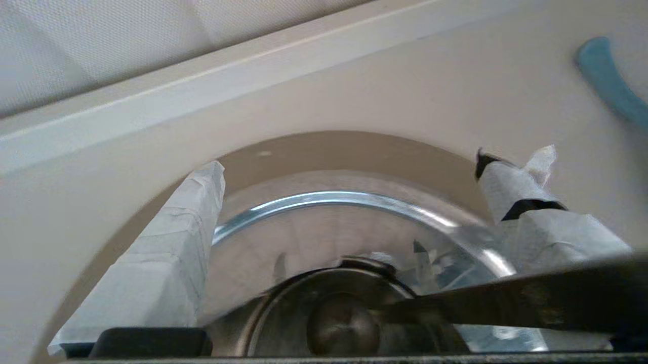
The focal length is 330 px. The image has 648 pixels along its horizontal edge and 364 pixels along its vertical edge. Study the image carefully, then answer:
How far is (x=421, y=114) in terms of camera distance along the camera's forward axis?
210 millimetres

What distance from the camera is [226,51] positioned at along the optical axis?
8.61 inches

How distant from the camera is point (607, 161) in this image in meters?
0.19

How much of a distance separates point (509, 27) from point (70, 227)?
323 mm

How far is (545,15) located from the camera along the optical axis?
0.23m

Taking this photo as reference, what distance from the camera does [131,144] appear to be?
224 mm

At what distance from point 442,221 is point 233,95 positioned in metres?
0.16

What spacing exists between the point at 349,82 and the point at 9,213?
0.24 meters

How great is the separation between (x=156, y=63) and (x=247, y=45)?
6.3 centimetres

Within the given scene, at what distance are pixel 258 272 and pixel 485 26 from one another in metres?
0.23

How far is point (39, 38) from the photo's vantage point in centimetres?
18.2

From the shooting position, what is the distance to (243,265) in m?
0.18

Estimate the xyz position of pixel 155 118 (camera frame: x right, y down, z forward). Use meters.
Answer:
(-0.118, -0.045, 0.225)

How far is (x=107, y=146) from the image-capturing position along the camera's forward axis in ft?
0.73

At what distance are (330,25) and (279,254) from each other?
0.499ft

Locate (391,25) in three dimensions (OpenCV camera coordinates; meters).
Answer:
(0.045, -0.108, 0.221)

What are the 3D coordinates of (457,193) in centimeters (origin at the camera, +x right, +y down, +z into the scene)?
(7.3, 0.6, 18.1)

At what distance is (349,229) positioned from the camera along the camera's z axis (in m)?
0.18
